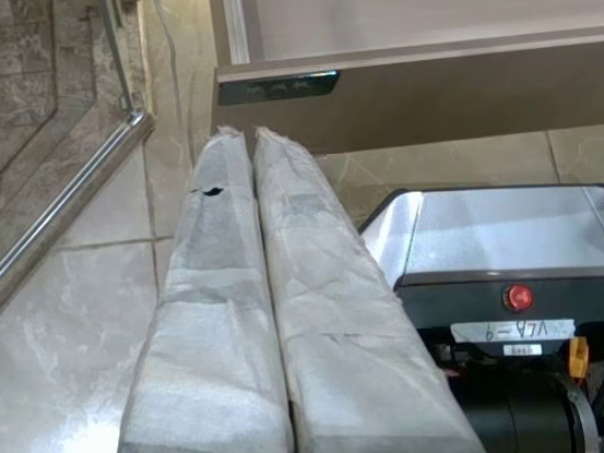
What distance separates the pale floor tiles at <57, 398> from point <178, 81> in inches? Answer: 18.6 in
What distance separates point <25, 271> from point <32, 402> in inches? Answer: 6.7 in
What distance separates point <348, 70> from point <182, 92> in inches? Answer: 19.8 in
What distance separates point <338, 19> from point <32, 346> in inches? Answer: 22.2 in
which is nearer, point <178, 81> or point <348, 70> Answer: point <348, 70>
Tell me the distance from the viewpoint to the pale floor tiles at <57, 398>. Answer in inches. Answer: 34.8 in
